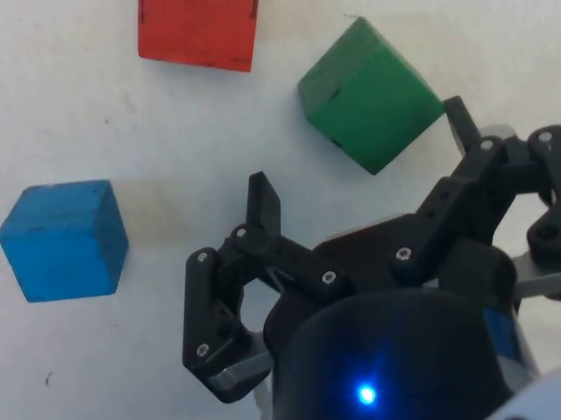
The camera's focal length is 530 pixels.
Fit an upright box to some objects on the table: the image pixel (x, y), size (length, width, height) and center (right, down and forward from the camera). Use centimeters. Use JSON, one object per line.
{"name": "green cube", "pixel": [362, 94], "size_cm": [5.0, 4.9, 5.0], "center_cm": [4.4, -6.1, 27.8]}

